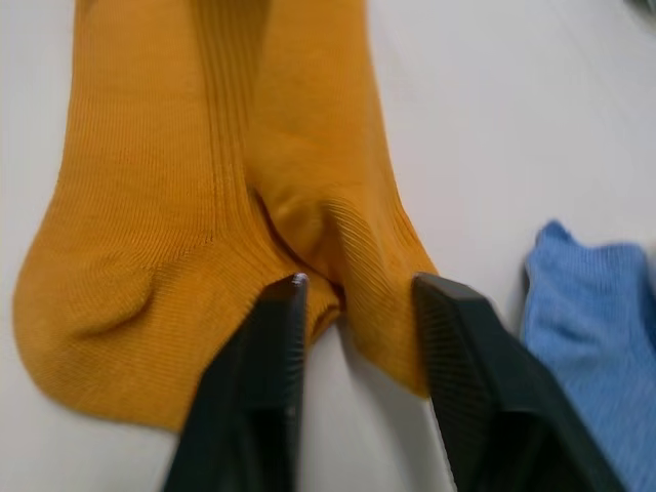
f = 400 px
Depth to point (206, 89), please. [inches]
about 5.6 inches
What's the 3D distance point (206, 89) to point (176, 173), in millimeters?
about 38 millimeters
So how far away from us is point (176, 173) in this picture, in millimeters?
about 124 millimeters
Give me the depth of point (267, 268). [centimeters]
about 11.6 centimeters
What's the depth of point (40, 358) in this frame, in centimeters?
about 9.4 centimeters
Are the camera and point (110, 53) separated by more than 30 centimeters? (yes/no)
no
